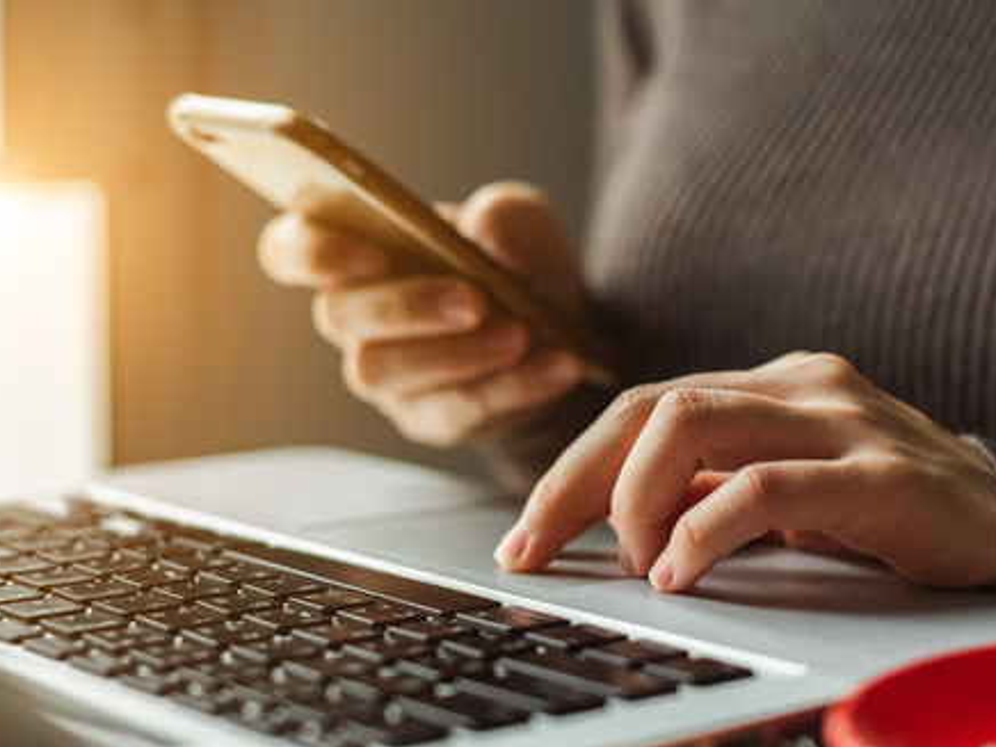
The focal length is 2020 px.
From this vantage point, how far off is the laptop touchpad in m? No need to be exact.
=> 0.57 metres
